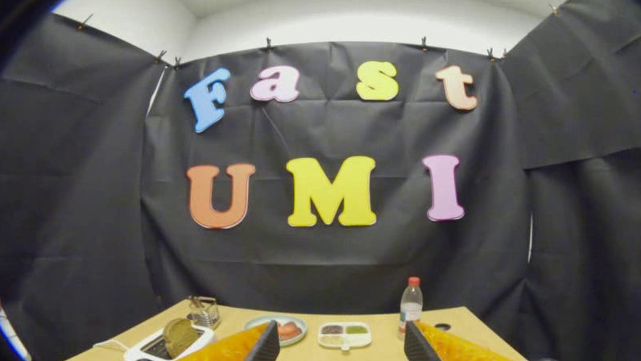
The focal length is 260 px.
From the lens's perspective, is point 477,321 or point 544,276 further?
point 544,276

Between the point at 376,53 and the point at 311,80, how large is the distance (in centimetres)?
36.8

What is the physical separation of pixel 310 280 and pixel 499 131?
1.110 m

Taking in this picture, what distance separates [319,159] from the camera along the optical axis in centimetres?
105.7

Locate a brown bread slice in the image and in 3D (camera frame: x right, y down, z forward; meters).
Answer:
(179, 335), at (-0.274, 0.306, 0.336)

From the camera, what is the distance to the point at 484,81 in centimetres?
101.5

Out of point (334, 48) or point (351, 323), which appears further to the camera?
point (334, 48)

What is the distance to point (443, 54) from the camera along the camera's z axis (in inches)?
43.33

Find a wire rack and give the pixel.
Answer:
[204,310]

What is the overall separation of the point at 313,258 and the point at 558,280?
100.1 centimetres

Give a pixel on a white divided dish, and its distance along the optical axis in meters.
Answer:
(344,334), 0.619 meters

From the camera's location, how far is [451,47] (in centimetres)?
110.1

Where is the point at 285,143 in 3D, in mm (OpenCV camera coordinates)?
(-150, -183, 1086)

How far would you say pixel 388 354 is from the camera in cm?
50.1

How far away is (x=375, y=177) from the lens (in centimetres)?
102.1

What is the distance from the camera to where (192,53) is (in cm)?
131.0

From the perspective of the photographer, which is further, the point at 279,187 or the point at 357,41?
the point at 357,41

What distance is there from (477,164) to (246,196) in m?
0.994

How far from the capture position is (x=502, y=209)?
2.917ft

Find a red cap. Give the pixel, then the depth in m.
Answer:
[415,281], 0.595 m

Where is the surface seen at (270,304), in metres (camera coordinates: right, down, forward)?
(-0.223, 0.572, 0.935)
